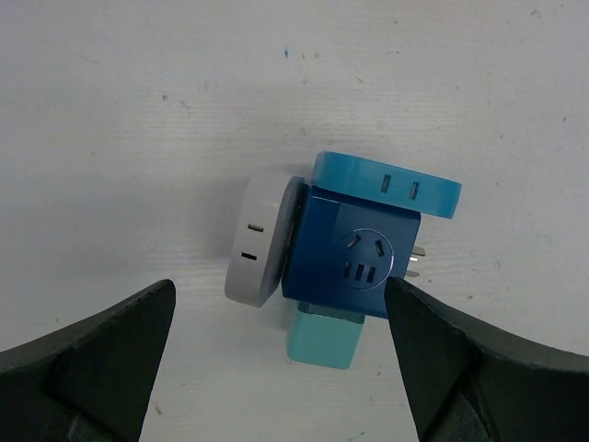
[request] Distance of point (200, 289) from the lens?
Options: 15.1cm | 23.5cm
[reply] 23.5cm
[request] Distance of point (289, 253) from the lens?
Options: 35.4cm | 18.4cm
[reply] 18.4cm
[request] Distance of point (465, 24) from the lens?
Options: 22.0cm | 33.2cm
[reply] 22.0cm
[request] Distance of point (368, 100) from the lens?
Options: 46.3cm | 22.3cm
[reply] 22.3cm
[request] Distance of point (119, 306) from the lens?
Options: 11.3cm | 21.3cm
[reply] 11.3cm
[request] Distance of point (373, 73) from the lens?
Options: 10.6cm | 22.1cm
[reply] 22.1cm
